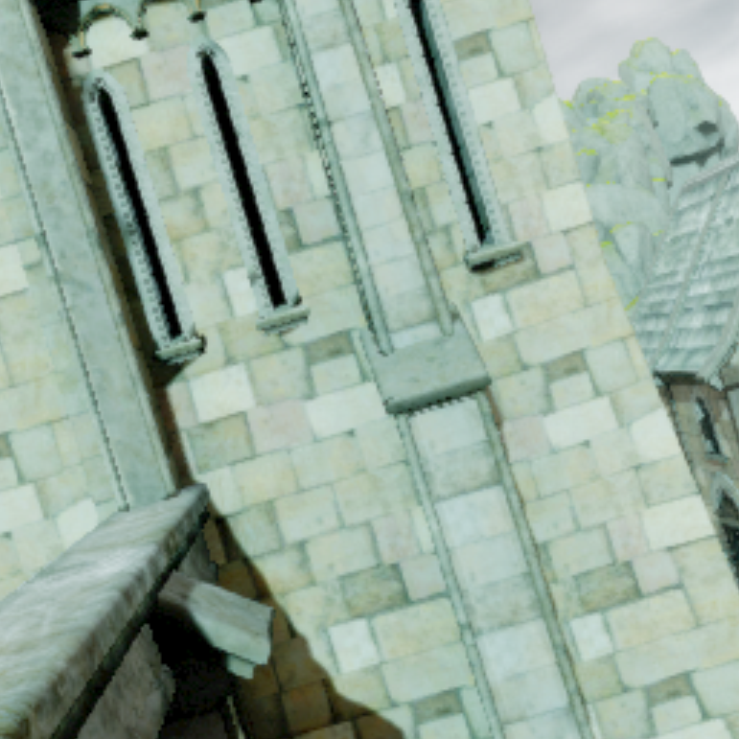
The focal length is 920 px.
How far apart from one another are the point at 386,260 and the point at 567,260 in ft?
5.42

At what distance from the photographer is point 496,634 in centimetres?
761

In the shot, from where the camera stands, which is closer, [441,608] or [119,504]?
[119,504]

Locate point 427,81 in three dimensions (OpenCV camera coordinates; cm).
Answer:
(46, -250, 822)

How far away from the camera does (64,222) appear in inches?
293

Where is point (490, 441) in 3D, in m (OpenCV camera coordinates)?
(0.96, 0.60, 7.71)

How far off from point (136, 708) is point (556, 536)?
4728mm

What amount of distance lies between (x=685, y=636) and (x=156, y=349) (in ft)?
17.1

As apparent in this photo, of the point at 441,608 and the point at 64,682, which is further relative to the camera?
the point at 441,608

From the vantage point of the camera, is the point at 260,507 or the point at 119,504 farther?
the point at 260,507

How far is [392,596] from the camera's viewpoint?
8068mm

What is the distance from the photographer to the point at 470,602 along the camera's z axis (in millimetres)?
7613

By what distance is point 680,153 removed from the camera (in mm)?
59354

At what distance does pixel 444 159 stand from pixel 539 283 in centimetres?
137

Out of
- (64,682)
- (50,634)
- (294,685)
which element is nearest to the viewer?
(64,682)

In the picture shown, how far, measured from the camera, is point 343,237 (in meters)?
8.13

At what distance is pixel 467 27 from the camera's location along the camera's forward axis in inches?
326

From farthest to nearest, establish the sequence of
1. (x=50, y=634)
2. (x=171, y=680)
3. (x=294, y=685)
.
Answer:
(x=294, y=685), (x=171, y=680), (x=50, y=634)

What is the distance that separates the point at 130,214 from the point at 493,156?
3239 millimetres

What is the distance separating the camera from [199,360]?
8.10 m

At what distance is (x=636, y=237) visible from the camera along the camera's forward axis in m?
42.3

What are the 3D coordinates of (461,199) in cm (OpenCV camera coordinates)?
(77, -148, 825)

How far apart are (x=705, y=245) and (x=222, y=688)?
29.4m
